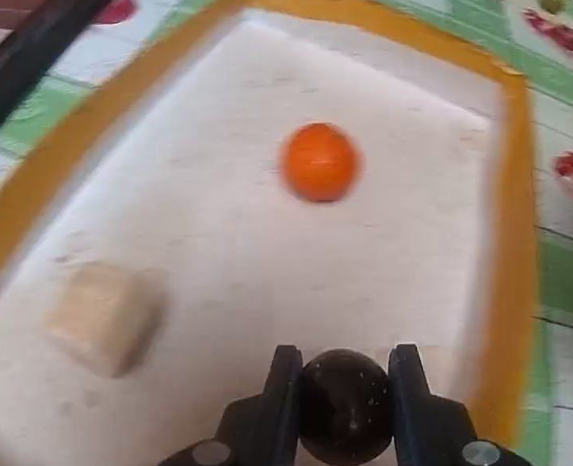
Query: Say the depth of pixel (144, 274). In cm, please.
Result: It's roughly 19.2 centimeters from the lens.
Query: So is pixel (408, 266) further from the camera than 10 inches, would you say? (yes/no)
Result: No
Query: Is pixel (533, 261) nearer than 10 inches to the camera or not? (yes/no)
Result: Yes
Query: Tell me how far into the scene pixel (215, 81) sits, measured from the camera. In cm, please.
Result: Somewhere near 26.1 centimeters.
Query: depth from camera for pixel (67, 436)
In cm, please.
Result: 14.9 centimeters or so.
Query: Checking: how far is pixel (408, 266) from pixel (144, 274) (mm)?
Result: Roughly 115 millimeters.
